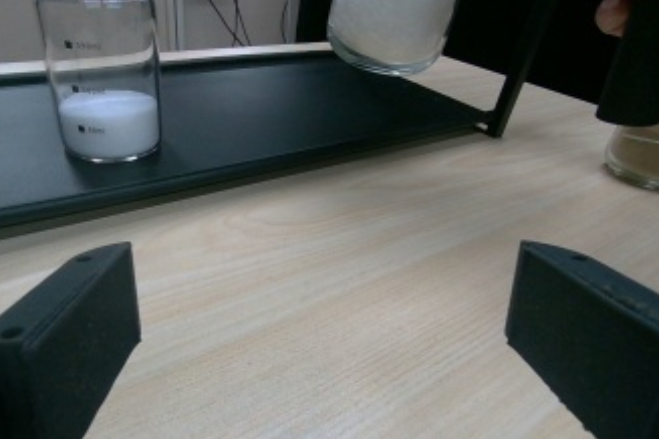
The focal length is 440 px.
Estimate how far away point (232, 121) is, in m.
0.306
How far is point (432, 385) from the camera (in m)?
0.152
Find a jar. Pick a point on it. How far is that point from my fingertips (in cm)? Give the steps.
Where the fingertips would meet: at (323, 259), depth ~ 11.4 cm
Jar: at (97, 21), depth ~ 20.1 cm
Forward = object depth - fingertip depth = 20.1 - 11.4 = 8.7 cm
Right of the fingertips ~ -9.7 cm
Down from the fingertips ~ -10.4 cm
Straight-line distance = sqrt(forward**2 + right**2 + down**2) = sqrt(8.7**2 + (-9.7)**2 + (-10.4)**2) = 16.7 cm
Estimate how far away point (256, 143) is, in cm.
28.2
